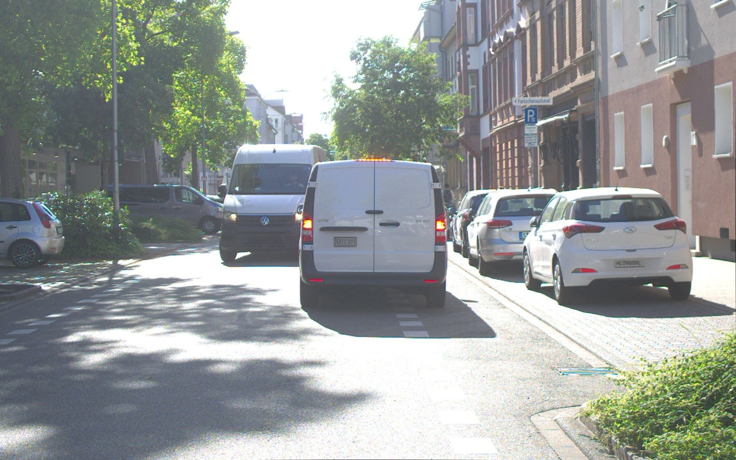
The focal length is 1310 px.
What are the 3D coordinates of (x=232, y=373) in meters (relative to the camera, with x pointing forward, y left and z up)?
(11.20, 1.13, -1.25)

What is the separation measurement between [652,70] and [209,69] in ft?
94.3

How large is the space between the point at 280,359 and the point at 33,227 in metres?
16.4

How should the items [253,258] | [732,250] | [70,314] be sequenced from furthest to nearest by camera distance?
[253,258] > [732,250] > [70,314]

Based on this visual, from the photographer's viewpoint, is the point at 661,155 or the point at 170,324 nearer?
the point at 170,324

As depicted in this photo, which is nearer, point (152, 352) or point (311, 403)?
point (311, 403)

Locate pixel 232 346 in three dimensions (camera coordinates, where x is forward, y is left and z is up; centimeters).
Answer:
(1297, 132, -119)

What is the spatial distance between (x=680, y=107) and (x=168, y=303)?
1397 cm

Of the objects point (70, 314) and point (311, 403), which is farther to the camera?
point (70, 314)

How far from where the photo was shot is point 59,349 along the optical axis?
13.1m

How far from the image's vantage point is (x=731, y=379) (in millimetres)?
7196

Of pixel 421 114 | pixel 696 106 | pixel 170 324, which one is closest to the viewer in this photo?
pixel 170 324

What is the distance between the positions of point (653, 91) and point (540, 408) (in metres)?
21.8

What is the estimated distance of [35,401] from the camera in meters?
9.83

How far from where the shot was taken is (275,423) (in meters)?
8.77

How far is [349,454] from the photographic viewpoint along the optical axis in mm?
7722

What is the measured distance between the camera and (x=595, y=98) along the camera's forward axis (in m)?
37.3

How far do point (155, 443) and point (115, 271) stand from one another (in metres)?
18.1

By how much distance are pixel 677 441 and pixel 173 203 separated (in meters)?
45.8

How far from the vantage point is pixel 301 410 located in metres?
9.36

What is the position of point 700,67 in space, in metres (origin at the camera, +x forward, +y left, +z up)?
(25.96, -6.62, 3.11)

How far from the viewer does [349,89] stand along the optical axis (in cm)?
5582

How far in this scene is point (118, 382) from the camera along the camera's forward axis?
421 inches
